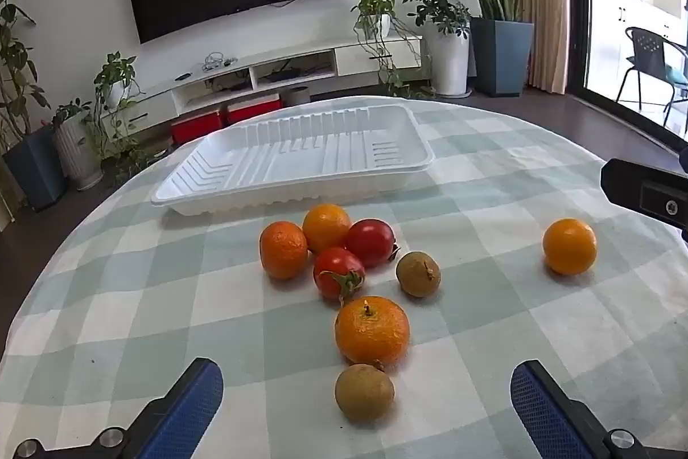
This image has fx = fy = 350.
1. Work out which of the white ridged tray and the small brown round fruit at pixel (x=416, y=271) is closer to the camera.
the small brown round fruit
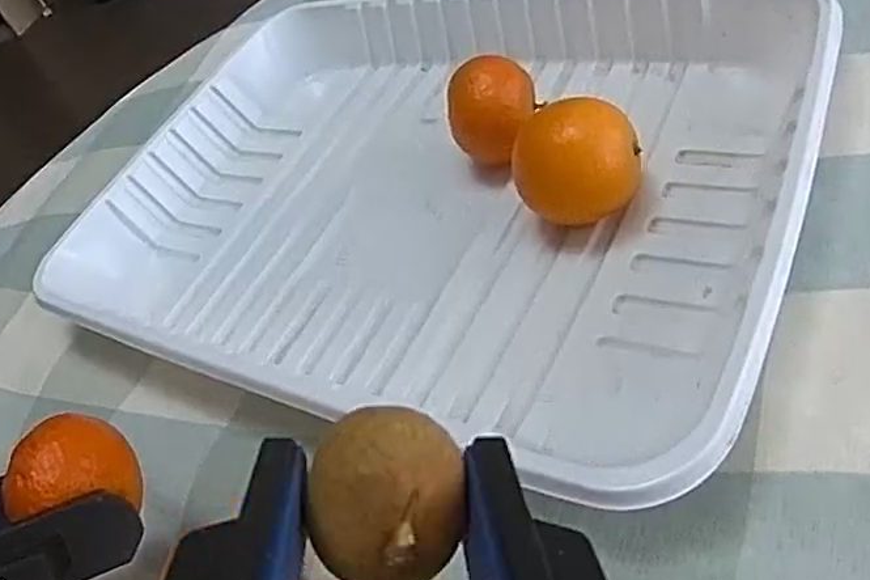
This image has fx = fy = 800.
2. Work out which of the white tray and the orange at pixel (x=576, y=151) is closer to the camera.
the orange
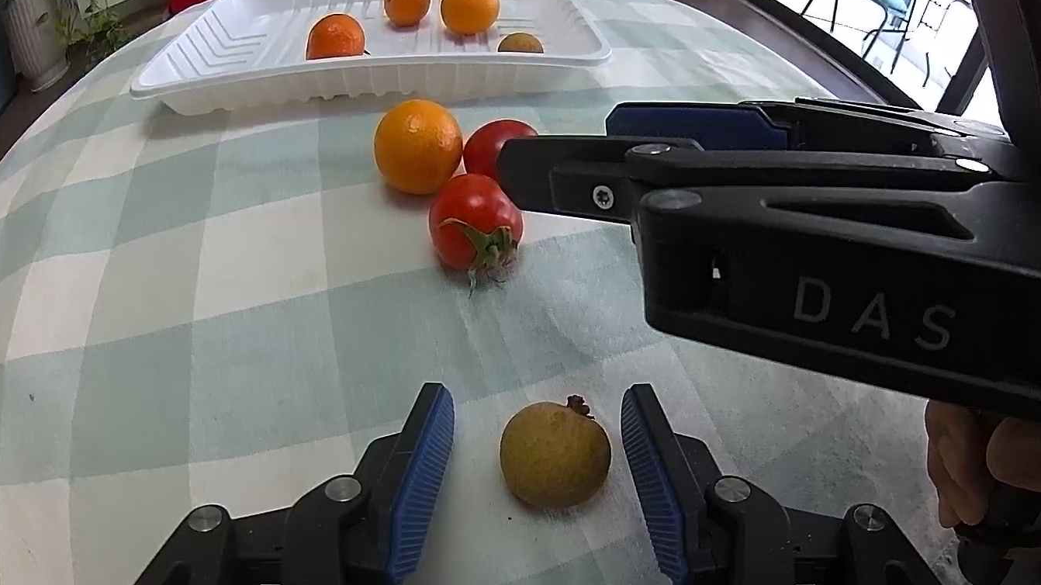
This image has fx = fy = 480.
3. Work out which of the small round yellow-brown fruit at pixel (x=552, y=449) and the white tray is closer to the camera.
the small round yellow-brown fruit
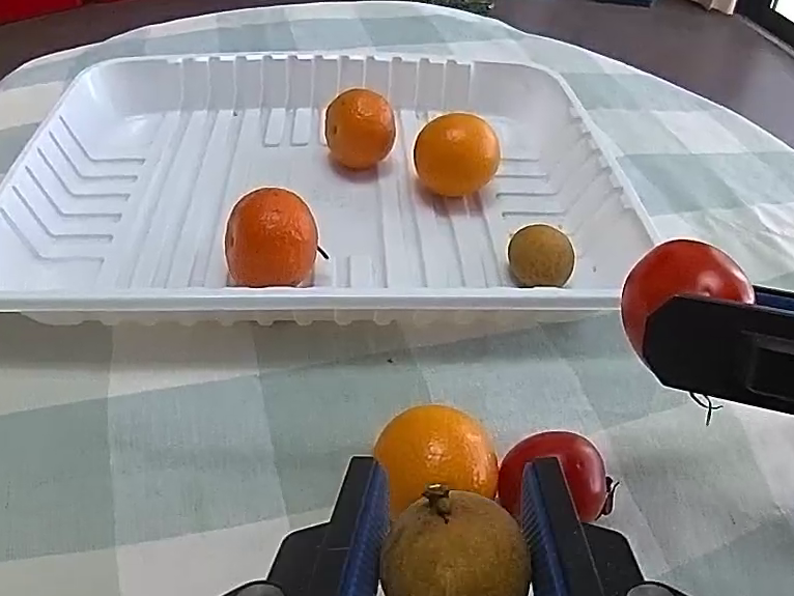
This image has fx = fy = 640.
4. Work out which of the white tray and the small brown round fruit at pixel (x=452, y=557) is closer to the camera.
the small brown round fruit
